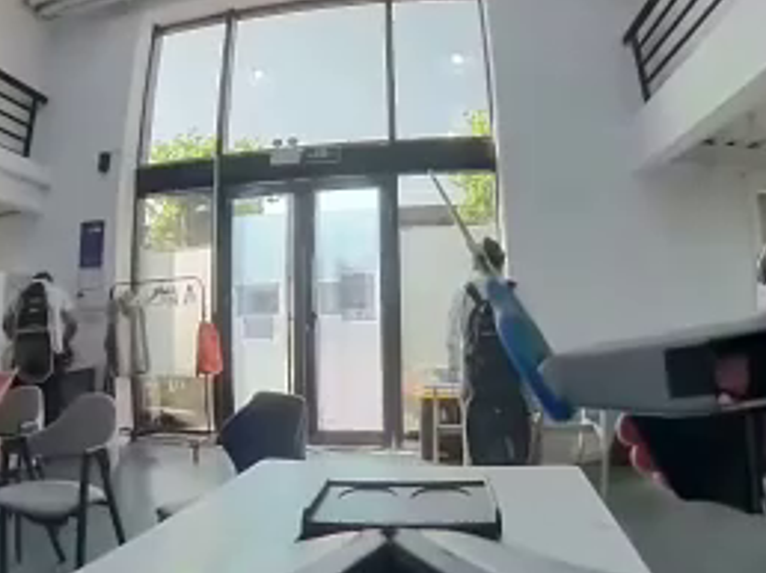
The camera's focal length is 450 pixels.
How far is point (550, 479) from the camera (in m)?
0.854
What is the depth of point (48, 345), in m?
3.034
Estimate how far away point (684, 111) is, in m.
2.769
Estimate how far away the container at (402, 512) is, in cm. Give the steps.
Actual size ≈ 25.5 cm
Opposite edges: (307, 507), (500, 507)
Size in the image = 500 - 307 = 193 px
Distance = focal length * actual size / size in the image = 450 * 25.5 / 193 = 59.5 cm
